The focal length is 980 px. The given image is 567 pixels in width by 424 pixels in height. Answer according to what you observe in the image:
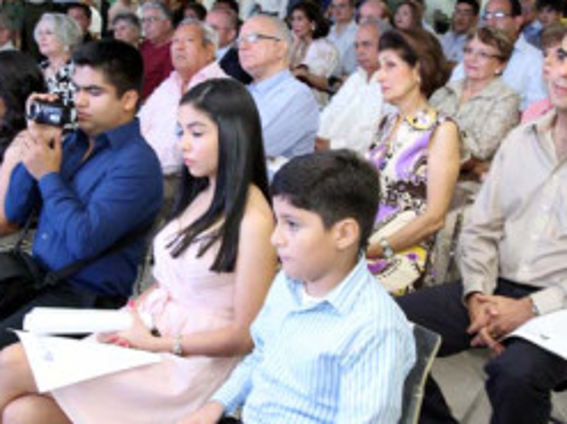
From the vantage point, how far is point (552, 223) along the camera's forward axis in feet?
9.45

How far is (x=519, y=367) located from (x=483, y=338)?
20 centimetres

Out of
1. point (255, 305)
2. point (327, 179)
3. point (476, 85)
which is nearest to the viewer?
point (327, 179)

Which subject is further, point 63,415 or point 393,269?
point 393,269

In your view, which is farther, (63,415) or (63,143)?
(63,143)

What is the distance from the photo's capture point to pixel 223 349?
7.63 ft

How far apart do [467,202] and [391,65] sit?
0.84 metres

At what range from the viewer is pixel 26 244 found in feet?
10.8

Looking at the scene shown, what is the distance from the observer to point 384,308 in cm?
195

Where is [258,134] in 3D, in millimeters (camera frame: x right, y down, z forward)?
(-61, -191, 2383)

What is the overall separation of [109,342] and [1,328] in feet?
1.59

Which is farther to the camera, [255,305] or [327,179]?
[255,305]

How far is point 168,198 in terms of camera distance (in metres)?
4.55

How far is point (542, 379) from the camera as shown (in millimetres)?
2557

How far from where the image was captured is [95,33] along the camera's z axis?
887 centimetres

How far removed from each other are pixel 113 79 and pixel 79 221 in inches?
18.3

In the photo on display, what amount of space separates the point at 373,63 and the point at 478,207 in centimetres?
222

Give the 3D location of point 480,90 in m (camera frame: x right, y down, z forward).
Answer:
(0.86, -0.53, 4.24)

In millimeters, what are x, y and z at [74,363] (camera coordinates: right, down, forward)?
(-459, 333, 2174)

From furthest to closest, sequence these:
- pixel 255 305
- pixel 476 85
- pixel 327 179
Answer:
pixel 476 85 > pixel 255 305 > pixel 327 179

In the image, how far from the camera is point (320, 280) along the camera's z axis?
78.3 inches

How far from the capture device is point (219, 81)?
7.83 ft

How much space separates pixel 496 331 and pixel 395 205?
0.77 m
